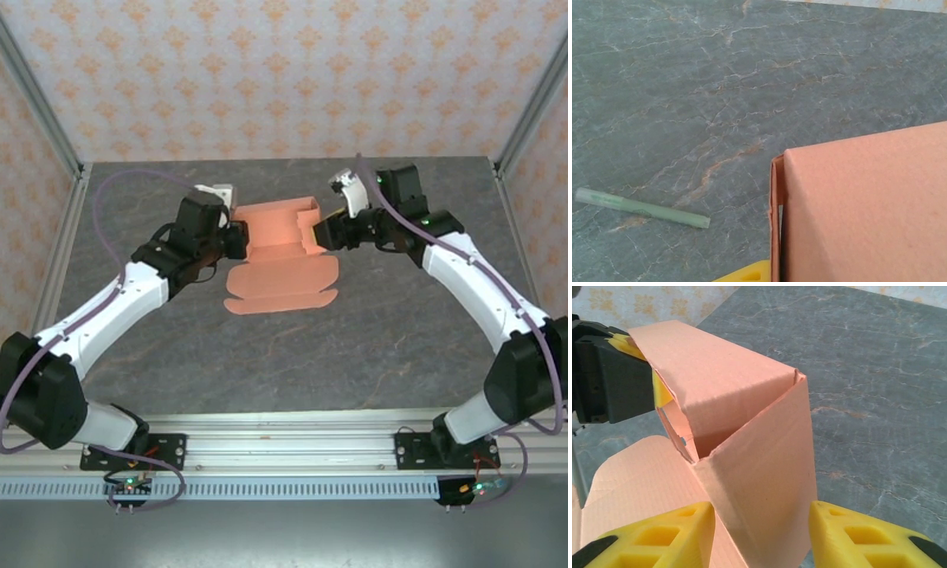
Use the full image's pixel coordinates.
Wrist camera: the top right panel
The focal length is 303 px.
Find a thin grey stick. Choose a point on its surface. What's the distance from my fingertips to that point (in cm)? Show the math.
Where the fingertips would meet: at (785, 276), depth: about 9.4 cm
Thin grey stick: at (643, 208), depth: about 27.6 cm
Forward = object depth - fingertip depth = 27.6 - 9.4 = 18.2 cm
Right of the fingertips: about -12.8 cm
Down from the fingertips: about 0.6 cm
Total distance = sqrt(forward^2 + right^2 + down^2) = sqrt(18.2^2 + (-12.8)^2 + 0.6^2) = 22.3 cm
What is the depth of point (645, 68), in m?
0.349
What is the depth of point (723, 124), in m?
0.346
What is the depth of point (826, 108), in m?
0.399
